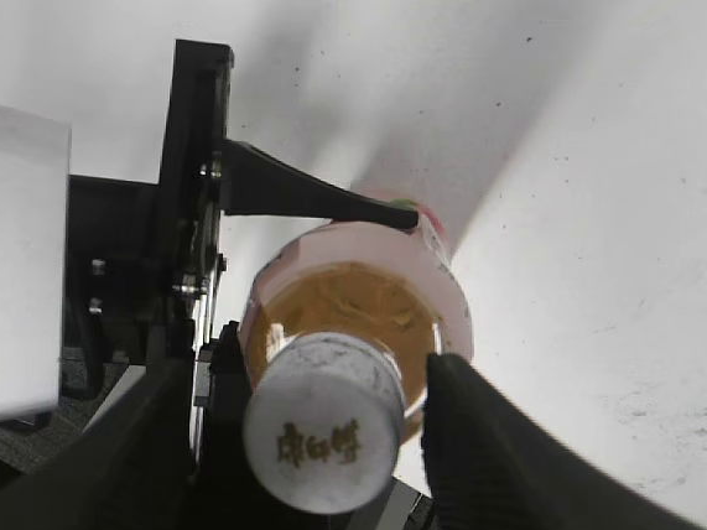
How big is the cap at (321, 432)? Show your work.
Actual span ≈ 3.3 cm
Edges: (306, 512), (341, 334)
Apparent span = √((341 - 306)² + (512 - 334)²) = 181 px
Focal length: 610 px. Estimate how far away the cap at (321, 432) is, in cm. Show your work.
Depth = focal length × actual span / apparent span = 610 × 3.3 / 181 = 11.1 cm
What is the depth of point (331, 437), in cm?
10.6
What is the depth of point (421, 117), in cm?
30.1
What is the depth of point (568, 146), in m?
0.289
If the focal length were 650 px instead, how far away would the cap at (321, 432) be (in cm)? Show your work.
Depth = focal length × actual span / apparent span = 650 × 3.3 / 181 = 11.9 cm
